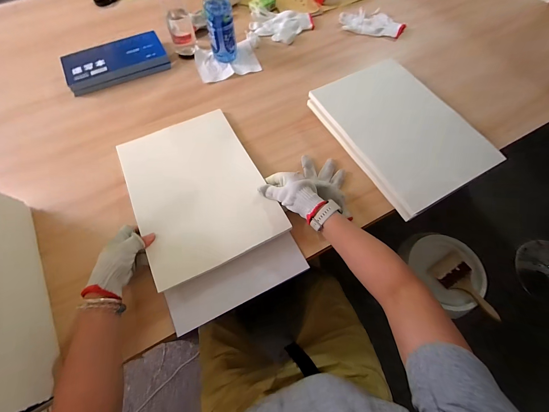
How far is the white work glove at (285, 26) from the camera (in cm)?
80.0
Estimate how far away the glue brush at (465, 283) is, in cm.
80.1
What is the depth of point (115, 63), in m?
0.68
